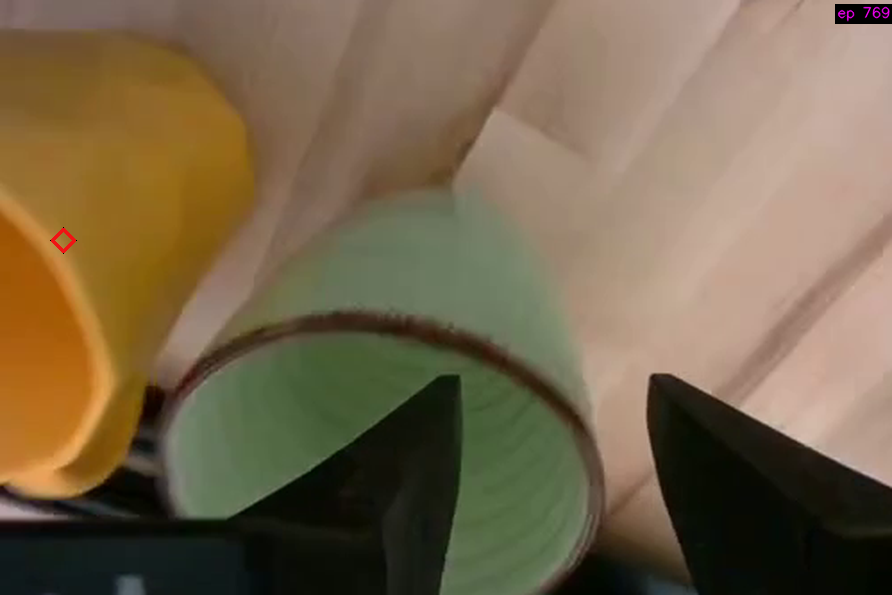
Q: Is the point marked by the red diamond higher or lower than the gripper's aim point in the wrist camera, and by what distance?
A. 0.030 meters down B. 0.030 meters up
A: B
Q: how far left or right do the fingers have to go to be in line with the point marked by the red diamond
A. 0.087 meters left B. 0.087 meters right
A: A
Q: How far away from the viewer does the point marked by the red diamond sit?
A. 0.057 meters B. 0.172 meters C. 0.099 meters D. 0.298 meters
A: C
